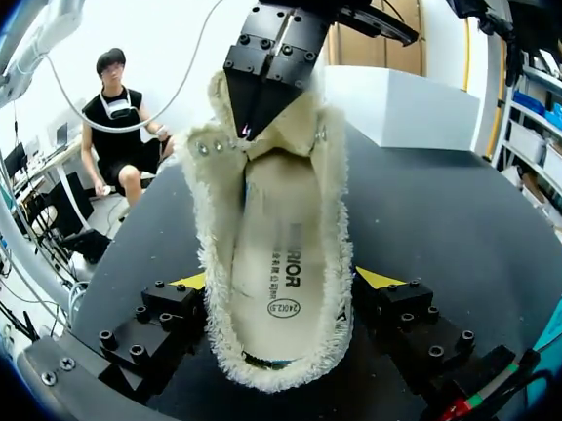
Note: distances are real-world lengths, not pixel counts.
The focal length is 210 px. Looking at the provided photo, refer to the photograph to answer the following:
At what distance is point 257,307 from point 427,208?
0.20 meters

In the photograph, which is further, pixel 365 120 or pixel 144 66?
pixel 144 66

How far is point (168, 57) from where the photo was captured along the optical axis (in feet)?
3.42

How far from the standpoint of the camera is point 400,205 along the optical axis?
19.6 cm

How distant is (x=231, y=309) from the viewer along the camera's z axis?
0.10 m

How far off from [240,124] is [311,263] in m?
0.08

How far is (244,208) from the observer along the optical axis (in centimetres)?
14.6

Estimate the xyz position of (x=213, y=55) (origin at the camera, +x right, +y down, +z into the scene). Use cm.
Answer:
(-49.3, -107.8, 108.8)

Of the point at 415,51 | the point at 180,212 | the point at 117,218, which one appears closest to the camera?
the point at 180,212

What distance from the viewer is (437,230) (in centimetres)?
16.2

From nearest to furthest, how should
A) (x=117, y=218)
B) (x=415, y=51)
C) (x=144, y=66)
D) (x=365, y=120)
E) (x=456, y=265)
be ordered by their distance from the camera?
1. (x=456, y=265)
2. (x=365, y=120)
3. (x=415, y=51)
4. (x=144, y=66)
5. (x=117, y=218)

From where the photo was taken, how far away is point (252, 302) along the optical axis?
0.328 ft

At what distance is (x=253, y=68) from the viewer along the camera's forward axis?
8.2 cm

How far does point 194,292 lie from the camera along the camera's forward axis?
3.05 inches

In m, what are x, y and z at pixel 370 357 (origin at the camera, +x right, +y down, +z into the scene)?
(0.051, 0.088, 0.090)

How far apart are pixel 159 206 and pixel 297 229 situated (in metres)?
0.18

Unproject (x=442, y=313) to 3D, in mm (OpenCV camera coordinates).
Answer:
(113, 76, 99)

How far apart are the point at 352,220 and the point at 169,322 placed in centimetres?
16.8

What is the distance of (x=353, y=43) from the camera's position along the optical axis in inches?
37.62

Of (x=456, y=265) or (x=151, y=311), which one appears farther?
(x=456, y=265)

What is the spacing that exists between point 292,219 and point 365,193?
0.406ft

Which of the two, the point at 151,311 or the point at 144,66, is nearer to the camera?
the point at 151,311

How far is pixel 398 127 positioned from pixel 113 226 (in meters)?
1.85
